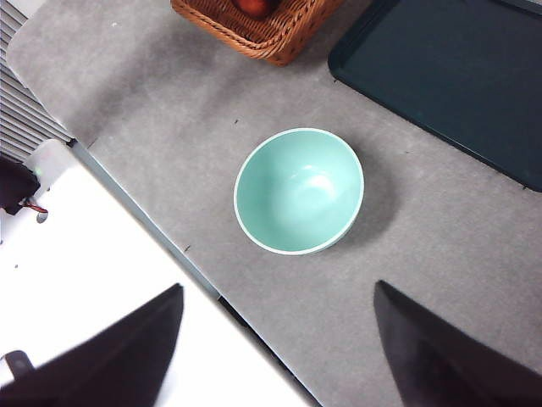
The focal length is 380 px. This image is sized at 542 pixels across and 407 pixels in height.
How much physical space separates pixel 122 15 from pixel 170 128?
0.239 metres

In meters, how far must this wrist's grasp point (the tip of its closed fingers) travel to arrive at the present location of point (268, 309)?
0.256

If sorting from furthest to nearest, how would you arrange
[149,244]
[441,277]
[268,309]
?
[149,244]
[268,309]
[441,277]

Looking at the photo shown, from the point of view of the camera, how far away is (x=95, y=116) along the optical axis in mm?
530

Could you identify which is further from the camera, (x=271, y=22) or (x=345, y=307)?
(x=271, y=22)

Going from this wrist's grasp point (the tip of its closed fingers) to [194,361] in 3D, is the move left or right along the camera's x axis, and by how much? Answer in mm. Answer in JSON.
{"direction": "left", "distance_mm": 82}

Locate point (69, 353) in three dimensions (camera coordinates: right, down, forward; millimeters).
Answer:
(-44, 32, 81)

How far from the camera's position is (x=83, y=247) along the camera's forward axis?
18.02 inches

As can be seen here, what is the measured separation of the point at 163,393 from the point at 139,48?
0.449 m

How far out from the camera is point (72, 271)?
0.451 meters

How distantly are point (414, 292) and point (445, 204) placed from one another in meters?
0.085

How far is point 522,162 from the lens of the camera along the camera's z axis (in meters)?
0.334

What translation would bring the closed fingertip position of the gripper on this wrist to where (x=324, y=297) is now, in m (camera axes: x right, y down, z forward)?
(0.043, 0.059, 0.232)

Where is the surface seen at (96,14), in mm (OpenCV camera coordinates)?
(-285, -296, 606)

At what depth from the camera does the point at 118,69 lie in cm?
54.7

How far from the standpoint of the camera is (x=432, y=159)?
0.364 meters

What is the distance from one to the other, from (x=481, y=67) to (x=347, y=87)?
0.130 m

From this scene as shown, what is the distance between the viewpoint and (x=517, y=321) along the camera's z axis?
11.86 inches

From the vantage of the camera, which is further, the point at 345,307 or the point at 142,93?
the point at 142,93

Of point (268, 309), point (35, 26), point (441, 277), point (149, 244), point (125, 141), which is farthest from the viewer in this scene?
point (35, 26)

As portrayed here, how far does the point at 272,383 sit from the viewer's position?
343mm

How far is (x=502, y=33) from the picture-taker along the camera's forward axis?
379 mm

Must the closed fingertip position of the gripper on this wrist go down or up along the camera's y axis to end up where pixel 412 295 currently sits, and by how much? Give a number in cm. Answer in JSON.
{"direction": "down", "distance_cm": 5.1}

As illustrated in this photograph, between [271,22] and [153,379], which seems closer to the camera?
[153,379]

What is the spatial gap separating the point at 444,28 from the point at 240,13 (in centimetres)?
24.9

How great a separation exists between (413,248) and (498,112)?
0.149m

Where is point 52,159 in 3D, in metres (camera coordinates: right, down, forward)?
(-0.306, -0.058, 0.522)
